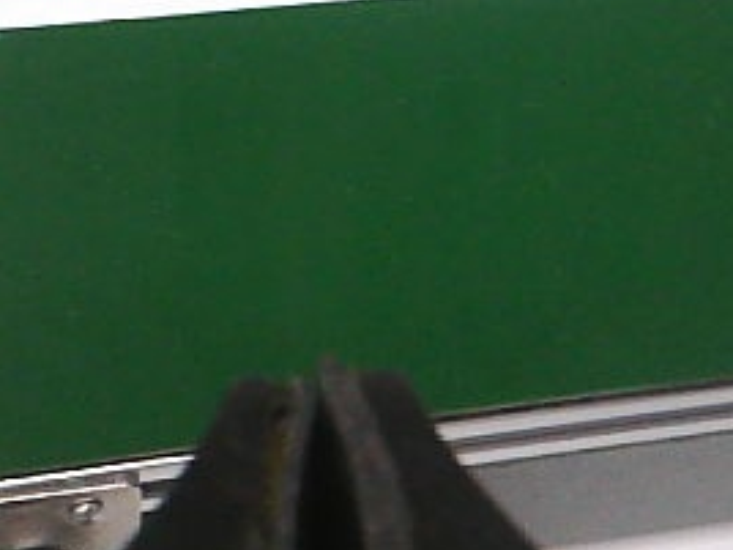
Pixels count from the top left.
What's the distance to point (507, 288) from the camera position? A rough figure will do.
34 centimeters

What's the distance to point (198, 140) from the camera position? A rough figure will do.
36 centimeters

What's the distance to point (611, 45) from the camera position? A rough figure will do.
41 centimeters

